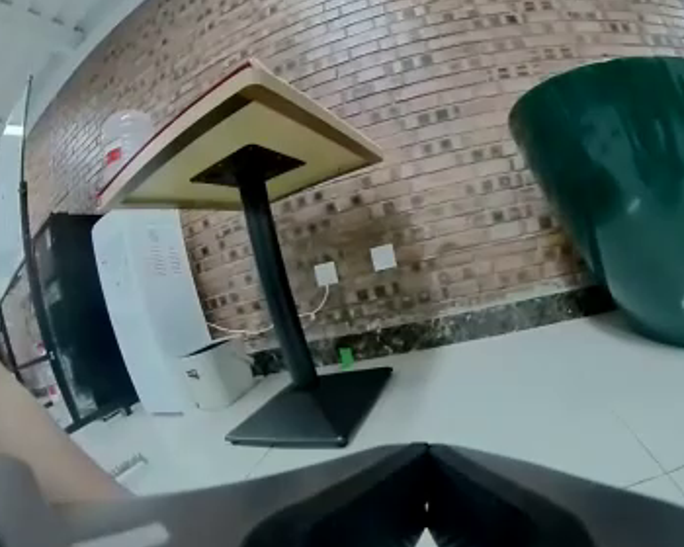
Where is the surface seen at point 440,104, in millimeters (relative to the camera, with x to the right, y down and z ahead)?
(325, -627, 970)

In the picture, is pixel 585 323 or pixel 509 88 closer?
pixel 585 323

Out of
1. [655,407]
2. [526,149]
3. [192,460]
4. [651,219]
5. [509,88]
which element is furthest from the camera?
[509,88]

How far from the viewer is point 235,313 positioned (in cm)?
137.6

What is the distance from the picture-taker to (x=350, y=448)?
0.585m

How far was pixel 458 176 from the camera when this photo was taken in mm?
976

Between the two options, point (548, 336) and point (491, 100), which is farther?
point (491, 100)

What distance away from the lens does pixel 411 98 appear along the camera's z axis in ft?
3.300

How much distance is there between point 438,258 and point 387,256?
190 millimetres

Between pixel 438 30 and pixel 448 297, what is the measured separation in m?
1.044

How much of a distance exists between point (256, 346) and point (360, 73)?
1214 millimetres

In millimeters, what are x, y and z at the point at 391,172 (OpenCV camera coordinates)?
(170, -372, 1061)

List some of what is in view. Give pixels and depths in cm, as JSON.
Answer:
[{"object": "green rounded counter", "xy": [679, 190], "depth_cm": 30.1}]

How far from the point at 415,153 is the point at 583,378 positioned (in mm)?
909

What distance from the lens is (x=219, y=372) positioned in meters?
1.078

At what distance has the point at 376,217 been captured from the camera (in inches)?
43.25

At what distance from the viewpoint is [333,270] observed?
1180mm

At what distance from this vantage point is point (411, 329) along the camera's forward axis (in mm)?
1077
